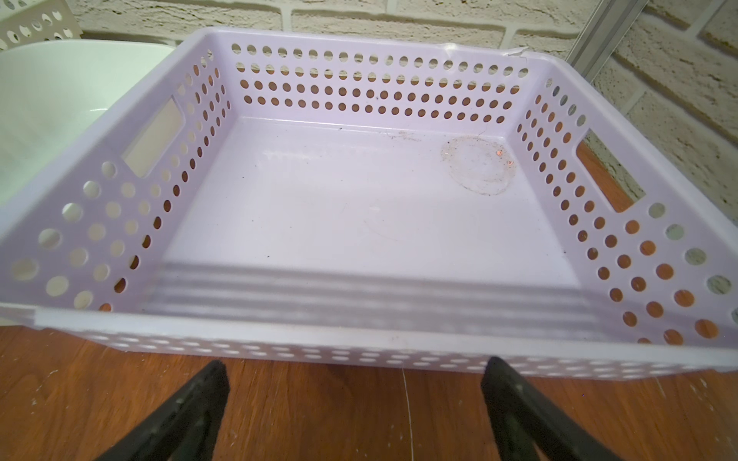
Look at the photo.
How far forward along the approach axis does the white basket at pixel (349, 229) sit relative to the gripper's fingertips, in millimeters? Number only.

122

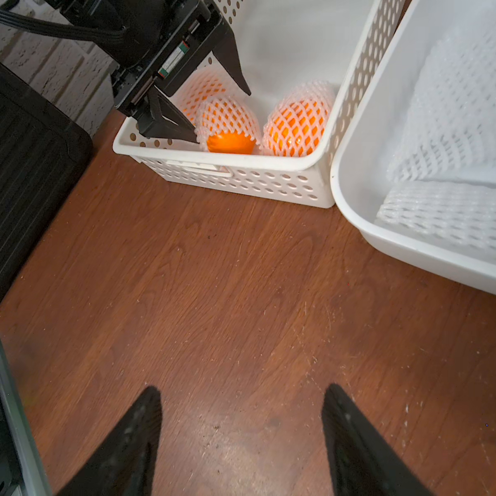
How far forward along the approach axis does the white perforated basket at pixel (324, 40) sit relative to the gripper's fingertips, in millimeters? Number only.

331

